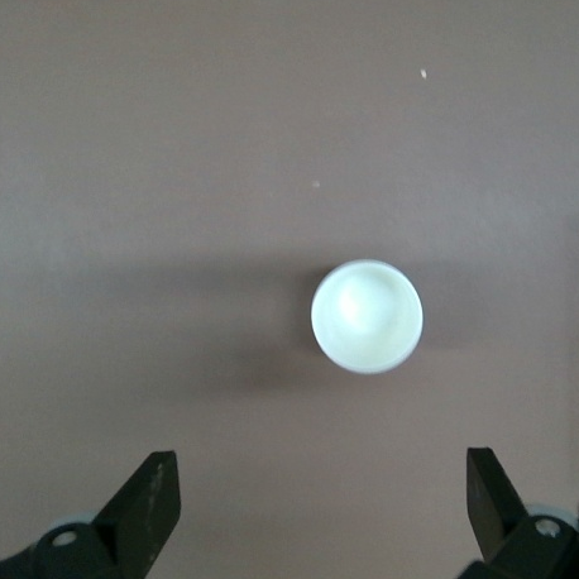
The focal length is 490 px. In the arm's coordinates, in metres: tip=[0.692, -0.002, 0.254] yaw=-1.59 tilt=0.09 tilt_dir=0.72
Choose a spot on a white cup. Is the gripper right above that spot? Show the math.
White cup: at (381, 334)
Where the gripper would land: (353, 347)
Error right in the image ≈ 0.020 m
Error up in the image ≈ 0.007 m
Image right, in the arm's axes = (cos(yaw), sin(yaw)) = (cos(-1.59), sin(-1.59)) = (-0.019, -1.000)
Image up, in the arm's axes = (-sin(yaw), cos(yaw)) = (1.000, -0.019)
Move = error right × image right + error up × image up = 0.020 × (-0.019, -1.000) + 0.007 × (1.000, -0.019) = (0.007, -0.020) m
Goal = tip + move = (0.692, -0.002) + (0.007, -0.020) = (0.699, -0.022) m
Distance to move = √(0.007² + (-0.020)²) = 0.021 m
Lined up (within 0.02 m)? 0.021 ≥ 0.02, so no
